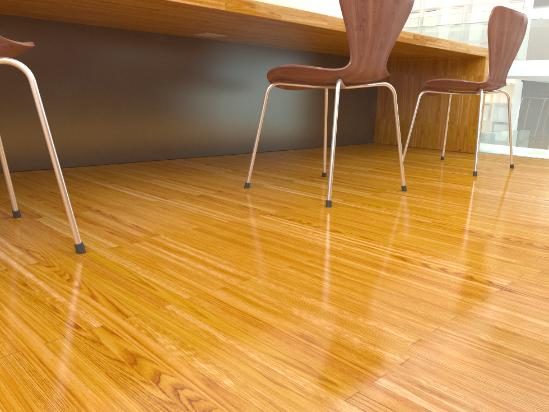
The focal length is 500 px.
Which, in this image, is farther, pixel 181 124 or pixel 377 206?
pixel 181 124

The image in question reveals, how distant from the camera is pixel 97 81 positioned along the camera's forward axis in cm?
202

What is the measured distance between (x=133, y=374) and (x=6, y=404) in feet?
0.41

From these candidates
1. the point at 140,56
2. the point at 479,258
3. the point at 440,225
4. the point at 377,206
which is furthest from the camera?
the point at 140,56

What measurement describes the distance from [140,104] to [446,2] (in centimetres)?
1264

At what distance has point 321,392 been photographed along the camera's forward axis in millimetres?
537

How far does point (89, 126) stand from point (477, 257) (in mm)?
1611

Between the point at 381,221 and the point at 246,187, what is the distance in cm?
55

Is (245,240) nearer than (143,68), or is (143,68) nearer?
(245,240)

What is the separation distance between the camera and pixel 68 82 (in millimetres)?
1946

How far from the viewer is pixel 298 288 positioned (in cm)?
82

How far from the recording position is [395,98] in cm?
163

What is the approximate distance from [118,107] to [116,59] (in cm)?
20

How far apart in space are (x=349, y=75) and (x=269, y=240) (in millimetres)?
648

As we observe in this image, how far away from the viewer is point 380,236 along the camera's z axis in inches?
45.0

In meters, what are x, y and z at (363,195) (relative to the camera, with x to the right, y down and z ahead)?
(0.29, -0.03, 1.62)

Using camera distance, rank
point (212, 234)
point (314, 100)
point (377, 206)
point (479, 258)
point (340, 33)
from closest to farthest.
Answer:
point (479, 258), point (212, 234), point (377, 206), point (340, 33), point (314, 100)

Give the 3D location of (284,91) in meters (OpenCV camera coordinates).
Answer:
(0.06, -0.64, 2.77)

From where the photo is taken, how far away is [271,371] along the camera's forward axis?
1.89ft

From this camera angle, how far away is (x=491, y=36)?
2017 millimetres

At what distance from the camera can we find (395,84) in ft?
10.8

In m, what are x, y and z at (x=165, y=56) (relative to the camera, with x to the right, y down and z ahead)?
(-0.49, -0.67, 2.22)

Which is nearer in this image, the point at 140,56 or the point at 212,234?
the point at 212,234
